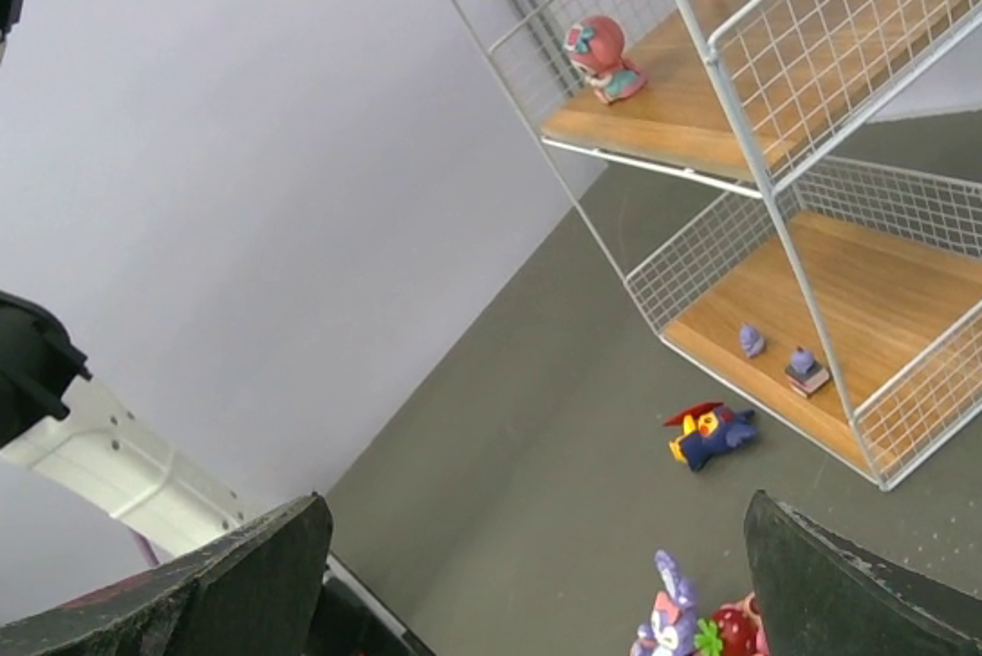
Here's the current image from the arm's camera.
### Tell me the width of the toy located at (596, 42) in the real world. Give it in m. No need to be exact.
About 0.03 meters across.

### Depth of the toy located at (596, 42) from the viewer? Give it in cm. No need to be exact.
That's 47 centimeters.

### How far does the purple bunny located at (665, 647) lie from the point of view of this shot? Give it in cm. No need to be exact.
45 centimeters, roughly.

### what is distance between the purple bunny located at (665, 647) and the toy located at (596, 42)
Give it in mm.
399 millimeters or so.

